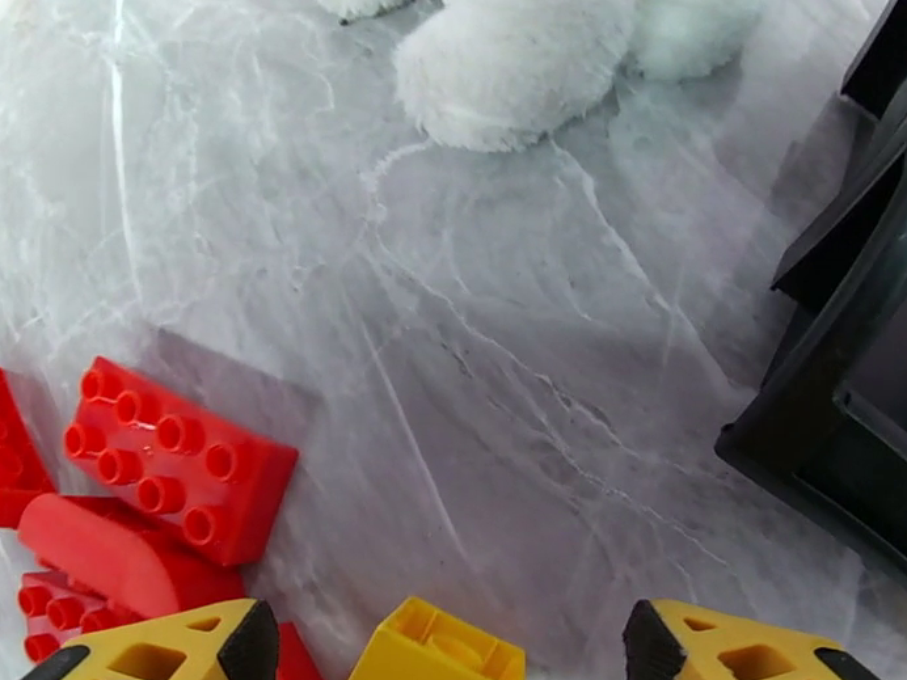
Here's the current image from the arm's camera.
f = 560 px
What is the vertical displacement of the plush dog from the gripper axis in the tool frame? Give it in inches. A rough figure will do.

4 up

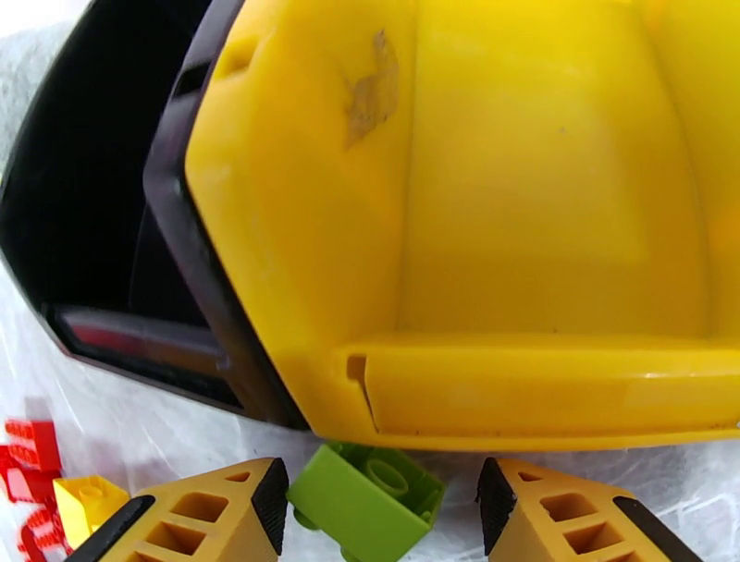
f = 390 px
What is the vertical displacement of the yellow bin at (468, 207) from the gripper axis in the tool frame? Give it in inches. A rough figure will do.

2 up

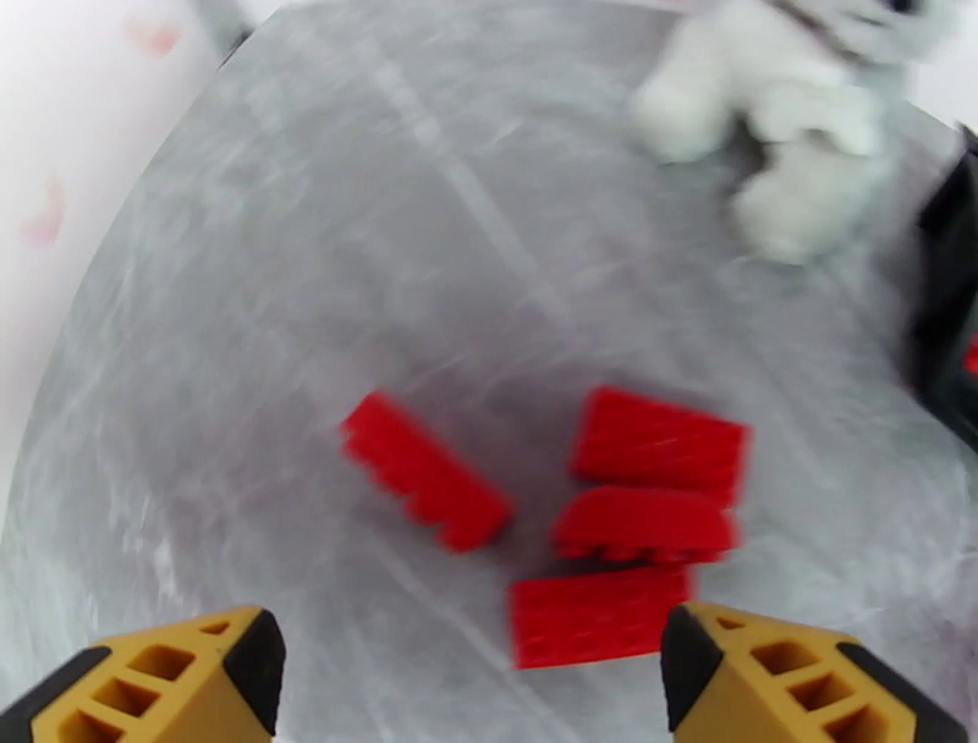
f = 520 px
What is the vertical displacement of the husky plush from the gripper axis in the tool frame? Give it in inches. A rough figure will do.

5 up

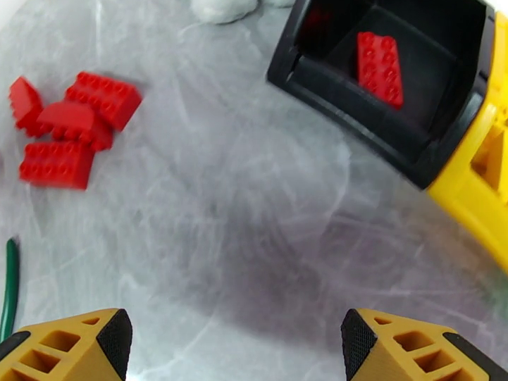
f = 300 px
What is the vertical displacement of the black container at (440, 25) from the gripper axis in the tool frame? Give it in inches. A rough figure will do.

5 up

